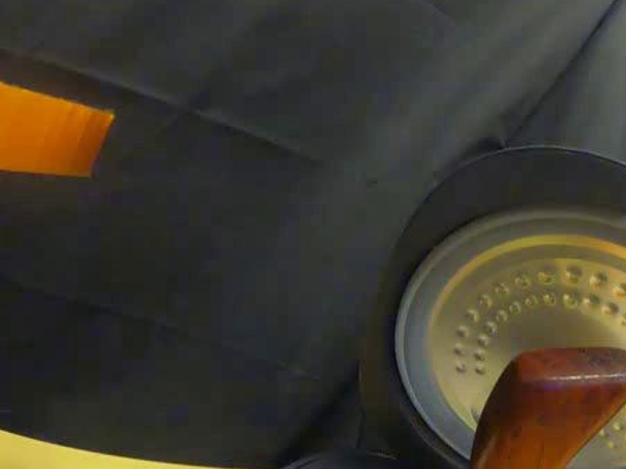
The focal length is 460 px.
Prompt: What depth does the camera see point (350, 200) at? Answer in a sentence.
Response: The depth is 77 cm.

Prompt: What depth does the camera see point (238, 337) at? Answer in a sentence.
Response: The depth is 79 cm.

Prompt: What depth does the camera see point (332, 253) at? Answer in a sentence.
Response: The depth is 78 cm.

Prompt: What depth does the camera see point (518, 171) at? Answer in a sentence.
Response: The depth is 18 cm.

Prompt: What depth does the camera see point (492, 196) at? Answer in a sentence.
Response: The depth is 20 cm.

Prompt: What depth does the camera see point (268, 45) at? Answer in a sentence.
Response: The depth is 69 cm.

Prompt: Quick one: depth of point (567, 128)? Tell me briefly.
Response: Depth: 72 cm.

